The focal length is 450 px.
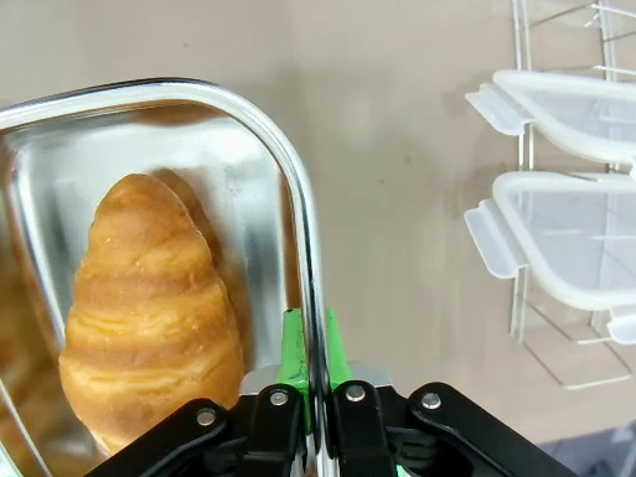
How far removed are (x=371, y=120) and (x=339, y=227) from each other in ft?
0.284

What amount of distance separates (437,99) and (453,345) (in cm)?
20.9

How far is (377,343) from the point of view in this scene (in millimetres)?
380

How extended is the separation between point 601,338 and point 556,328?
0.199 ft

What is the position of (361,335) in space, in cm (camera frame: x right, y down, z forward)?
(3.7, 8.2, 37.8)

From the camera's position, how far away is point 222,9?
1.025ft

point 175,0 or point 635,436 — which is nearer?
point 175,0

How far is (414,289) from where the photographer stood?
1.205ft

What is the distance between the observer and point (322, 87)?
1.075 ft

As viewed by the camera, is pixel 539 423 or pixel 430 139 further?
pixel 539 423

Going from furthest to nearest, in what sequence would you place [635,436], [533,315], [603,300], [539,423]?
1. [635,436]
2. [539,423]
3. [533,315]
4. [603,300]

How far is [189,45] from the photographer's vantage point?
320 mm

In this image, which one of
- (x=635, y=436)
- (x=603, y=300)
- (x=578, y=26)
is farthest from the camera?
(x=635, y=436)

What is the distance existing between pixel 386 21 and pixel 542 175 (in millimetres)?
166

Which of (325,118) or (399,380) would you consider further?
(399,380)

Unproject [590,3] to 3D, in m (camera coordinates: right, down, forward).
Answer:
(0.236, -0.202, 0.301)

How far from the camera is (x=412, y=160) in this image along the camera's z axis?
34.1 centimetres

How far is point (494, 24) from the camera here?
1.021 feet

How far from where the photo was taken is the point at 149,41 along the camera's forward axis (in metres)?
0.319

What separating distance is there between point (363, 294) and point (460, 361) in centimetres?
11.3

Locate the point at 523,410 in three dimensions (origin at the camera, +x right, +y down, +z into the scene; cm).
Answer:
(20.7, 17.2, 39.9)

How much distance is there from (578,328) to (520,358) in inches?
2.55

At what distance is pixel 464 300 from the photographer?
369 mm
